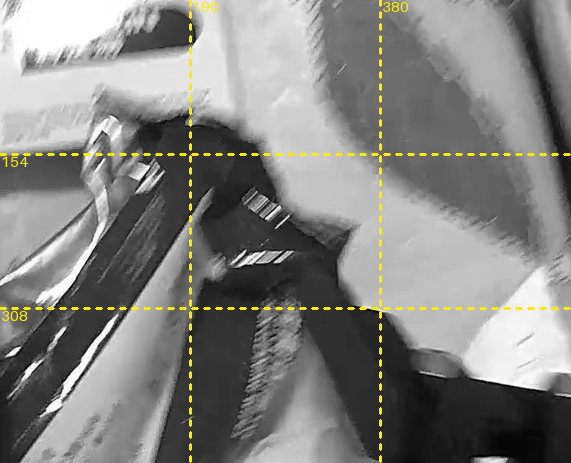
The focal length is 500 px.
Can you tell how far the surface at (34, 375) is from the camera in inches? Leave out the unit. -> 4
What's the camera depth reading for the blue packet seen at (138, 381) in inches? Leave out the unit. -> 4
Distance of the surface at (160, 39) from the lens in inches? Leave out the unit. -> 6
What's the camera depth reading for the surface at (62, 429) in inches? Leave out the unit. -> 4
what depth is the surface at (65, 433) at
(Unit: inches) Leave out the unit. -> 4
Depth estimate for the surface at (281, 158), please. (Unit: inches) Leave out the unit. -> 7
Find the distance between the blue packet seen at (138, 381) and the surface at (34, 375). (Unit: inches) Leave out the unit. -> 1
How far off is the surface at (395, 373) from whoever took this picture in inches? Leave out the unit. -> 3
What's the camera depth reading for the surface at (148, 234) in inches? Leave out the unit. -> 5
